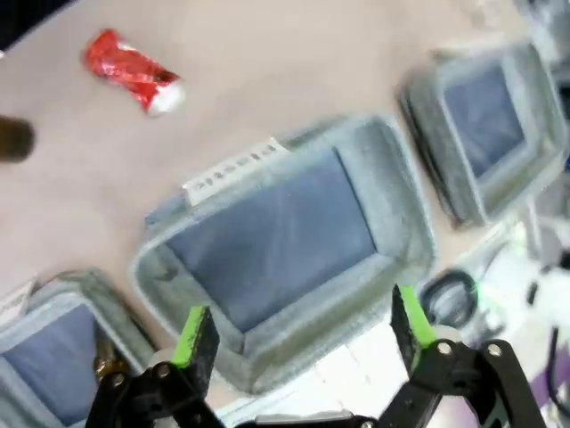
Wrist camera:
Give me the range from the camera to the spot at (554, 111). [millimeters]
Its depth is about 395 millimeters.
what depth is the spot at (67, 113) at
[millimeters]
The camera is 310 millimeters from the spot at (67, 113).
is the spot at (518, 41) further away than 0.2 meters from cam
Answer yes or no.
Yes.
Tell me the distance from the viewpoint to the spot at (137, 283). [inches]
9.7 inches or so.
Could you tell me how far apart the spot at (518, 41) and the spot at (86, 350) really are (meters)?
0.781 meters or so.
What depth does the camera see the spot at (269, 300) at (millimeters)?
Approximately 396 millimeters.
